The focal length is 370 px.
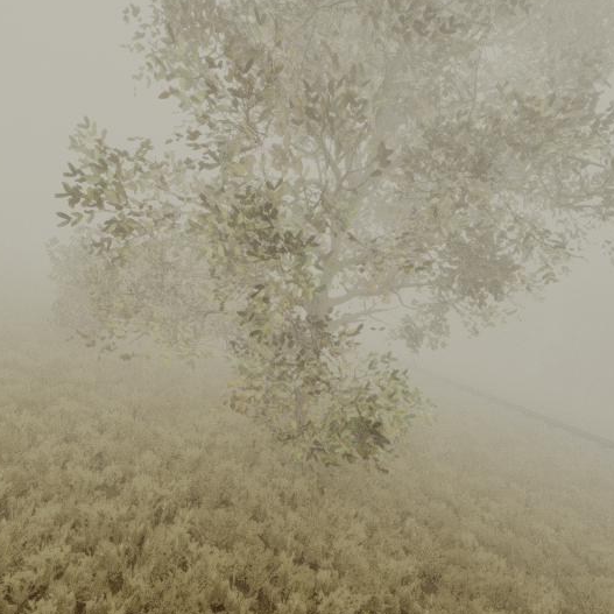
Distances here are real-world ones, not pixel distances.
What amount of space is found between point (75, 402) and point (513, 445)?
16874 millimetres

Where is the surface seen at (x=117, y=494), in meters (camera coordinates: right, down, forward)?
(-3.40, 3.35, 6.31)

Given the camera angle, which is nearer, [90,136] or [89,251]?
[90,136]

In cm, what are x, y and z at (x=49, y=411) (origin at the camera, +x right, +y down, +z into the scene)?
(-556, 226, 758)

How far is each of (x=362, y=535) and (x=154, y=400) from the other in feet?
20.1

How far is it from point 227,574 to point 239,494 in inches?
86.3

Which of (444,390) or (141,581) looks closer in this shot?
(141,581)

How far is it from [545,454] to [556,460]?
396 millimetres

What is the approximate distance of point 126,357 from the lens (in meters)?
8.93

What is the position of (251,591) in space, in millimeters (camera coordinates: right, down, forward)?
(-790, 3959, 4984)

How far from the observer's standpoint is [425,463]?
10.9 metres

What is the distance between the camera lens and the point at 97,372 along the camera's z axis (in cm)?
1078

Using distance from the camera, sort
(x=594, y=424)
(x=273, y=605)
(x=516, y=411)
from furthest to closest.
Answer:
(x=594, y=424) → (x=516, y=411) → (x=273, y=605)

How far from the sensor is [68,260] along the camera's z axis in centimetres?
1282

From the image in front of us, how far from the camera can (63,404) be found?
25.6ft

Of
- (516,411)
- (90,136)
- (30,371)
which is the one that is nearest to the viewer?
(90,136)

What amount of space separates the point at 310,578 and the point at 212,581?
1.55 m

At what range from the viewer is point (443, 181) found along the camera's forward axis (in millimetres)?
6513

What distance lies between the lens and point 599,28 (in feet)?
32.1

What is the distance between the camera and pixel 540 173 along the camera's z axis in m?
8.25

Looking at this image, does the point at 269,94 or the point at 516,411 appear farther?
the point at 516,411
